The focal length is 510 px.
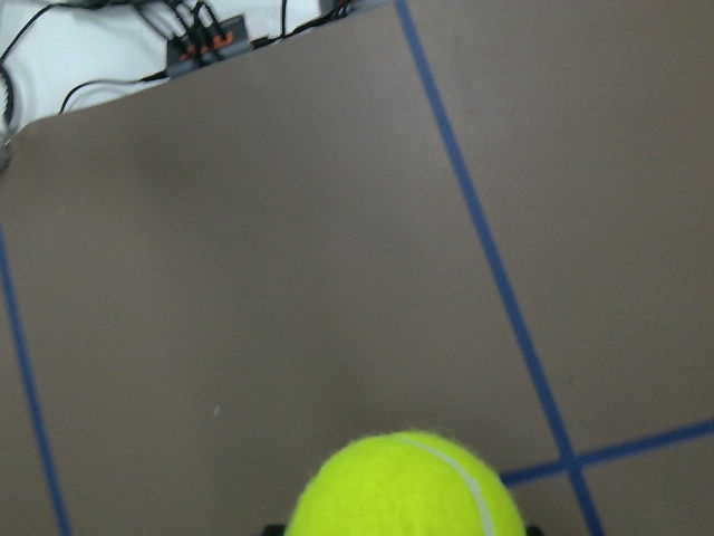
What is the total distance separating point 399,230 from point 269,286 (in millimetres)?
108

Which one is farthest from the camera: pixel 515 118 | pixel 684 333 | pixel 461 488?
pixel 515 118

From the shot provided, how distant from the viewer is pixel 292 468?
1.197ft

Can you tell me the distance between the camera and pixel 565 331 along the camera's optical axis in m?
0.361

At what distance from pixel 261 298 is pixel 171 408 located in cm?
10.4

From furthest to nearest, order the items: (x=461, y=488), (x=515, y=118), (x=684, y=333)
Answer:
(x=515, y=118)
(x=684, y=333)
(x=461, y=488)

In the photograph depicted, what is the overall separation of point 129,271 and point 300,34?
24.7 centimetres

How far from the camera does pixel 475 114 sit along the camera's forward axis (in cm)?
39.8

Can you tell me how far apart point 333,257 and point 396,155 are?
93 mm

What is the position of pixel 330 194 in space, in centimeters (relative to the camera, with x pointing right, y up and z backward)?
(-2.0, 5.5, -39.9)

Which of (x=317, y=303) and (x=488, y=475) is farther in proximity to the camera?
(x=317, y=303)

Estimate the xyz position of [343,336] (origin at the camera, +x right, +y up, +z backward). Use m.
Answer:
(-0.010, -0.052, -0.378)

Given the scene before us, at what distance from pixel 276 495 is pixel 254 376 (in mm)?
84

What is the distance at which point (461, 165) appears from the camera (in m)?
0.392

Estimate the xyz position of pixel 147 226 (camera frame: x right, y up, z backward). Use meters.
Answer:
(-0.167, 0.032, -0.412)

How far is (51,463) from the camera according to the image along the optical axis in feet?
1.260

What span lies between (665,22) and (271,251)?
351 millimetres

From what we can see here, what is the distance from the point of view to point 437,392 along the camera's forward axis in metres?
0.363

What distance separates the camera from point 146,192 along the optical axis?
41.7 centimetres

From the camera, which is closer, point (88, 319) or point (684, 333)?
point (684, 333)

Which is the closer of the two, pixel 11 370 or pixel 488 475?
pixel 488 475

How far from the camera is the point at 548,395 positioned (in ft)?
1.163

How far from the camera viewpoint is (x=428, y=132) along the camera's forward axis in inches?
15.72
